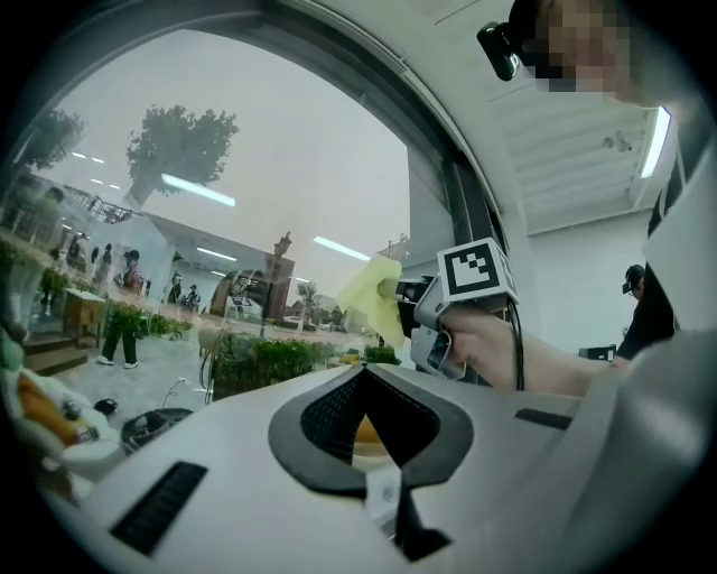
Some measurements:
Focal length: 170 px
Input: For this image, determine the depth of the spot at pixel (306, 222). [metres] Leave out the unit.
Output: 0.488
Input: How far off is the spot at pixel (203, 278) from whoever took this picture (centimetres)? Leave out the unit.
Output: 31.7
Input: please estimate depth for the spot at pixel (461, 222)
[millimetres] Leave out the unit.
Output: 926
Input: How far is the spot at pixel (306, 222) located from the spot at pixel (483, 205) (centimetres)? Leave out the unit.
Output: 101.9
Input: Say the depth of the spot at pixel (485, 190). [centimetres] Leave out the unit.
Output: 82.2
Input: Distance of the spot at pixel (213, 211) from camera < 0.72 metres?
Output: Yep
